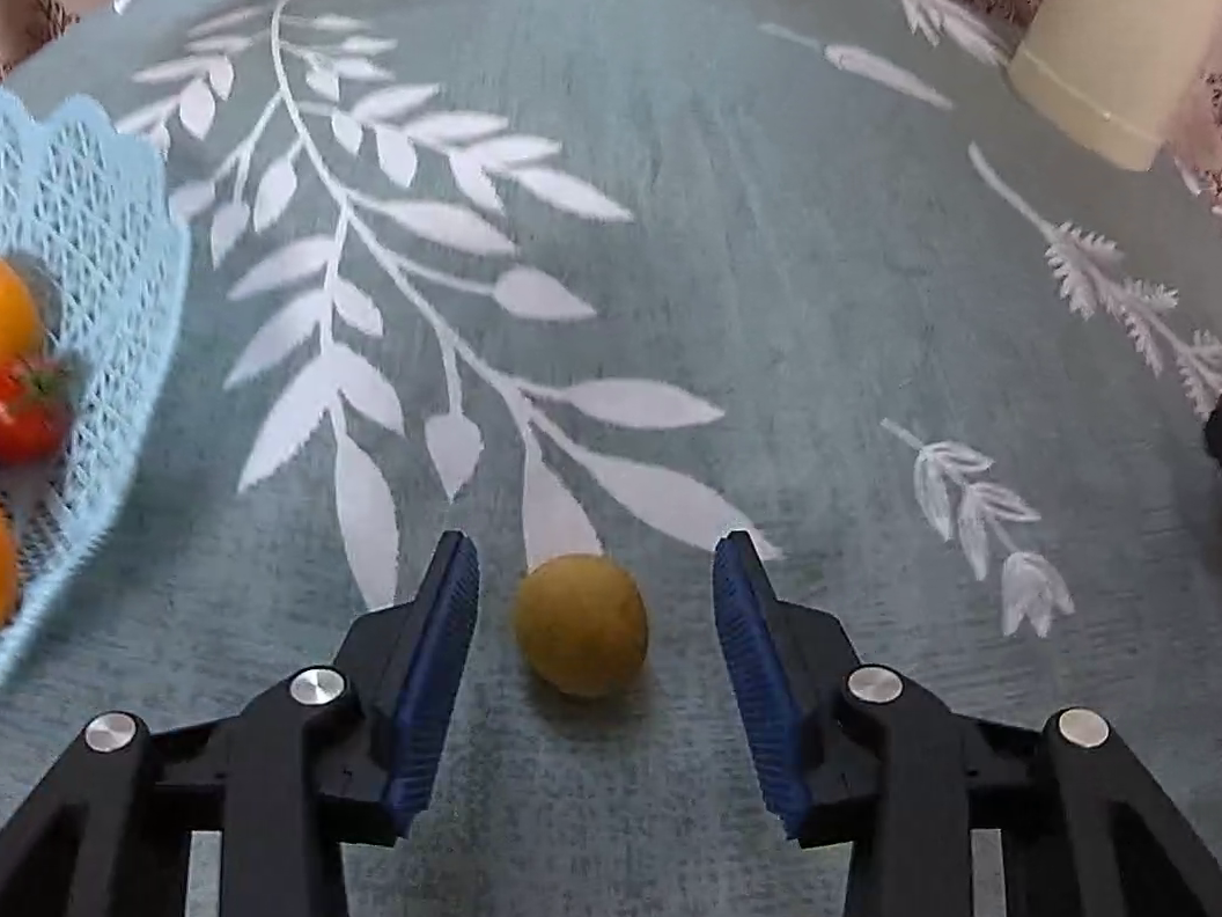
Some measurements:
- How wide should I open the fingers to get around the small yellow-green fruit located at 581,621?
Options: 4.4 in | 1.0 in | 2.0 in
- 1.0 in
- In the actual world, the small yellow-green fruit located at 581,621 is how far from the light blue lattice basket located at 66,198?
Options: 2.0 in | 7.1 in | 1.1 in | 3.8 in
- 7.1 in
- Which is nearer in depth, the light blue lattice basket or the small yellow-green fruit located at 581,621?
Options: the light blue lattice basket | the small yellow-green fruit
- the small yellow-green fruit
